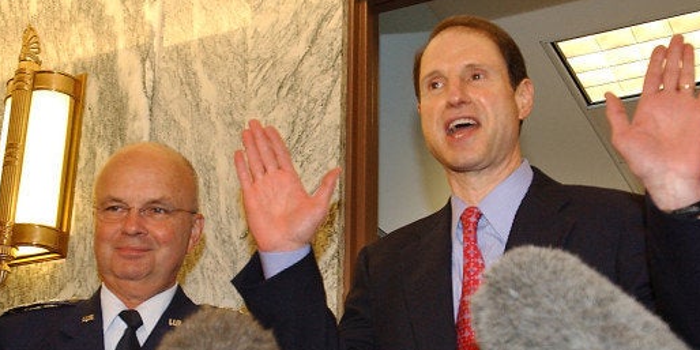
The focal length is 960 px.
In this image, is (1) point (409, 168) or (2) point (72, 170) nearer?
(2) point (72, 170)

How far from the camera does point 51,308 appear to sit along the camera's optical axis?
8.19 ft

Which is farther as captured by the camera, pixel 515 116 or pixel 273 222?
pixel 515 116

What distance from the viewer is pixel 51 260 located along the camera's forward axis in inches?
147

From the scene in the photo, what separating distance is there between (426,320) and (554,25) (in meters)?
3.91

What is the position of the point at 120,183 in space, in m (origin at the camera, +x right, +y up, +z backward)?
(-0.62, -0.02, -2.60)

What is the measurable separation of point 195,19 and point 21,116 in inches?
30.5

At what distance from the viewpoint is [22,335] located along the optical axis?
2.41 m

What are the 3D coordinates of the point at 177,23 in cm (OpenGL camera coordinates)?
(-69, 60, -384)

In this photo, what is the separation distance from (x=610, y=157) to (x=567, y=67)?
156 cm

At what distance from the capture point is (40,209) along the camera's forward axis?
3640 millimetres

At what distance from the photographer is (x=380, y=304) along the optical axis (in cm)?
181

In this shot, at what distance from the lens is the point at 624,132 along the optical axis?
3.37 feet

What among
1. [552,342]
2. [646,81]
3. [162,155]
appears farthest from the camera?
[162,155]

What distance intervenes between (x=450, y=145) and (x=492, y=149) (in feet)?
0.30

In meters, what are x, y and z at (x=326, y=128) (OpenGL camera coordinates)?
(-0.08, 0.16, -3.36)

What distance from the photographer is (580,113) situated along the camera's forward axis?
651cm

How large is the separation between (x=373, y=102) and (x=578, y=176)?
444cm

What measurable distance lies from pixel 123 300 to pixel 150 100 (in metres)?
1.41

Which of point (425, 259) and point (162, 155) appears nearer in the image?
point (425, 259)

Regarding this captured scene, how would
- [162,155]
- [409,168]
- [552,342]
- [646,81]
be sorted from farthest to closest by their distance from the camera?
[409,168] > [162,155] > [646,81] > [552,342]

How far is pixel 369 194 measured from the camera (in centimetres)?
331

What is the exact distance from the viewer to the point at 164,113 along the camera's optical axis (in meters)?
3.69
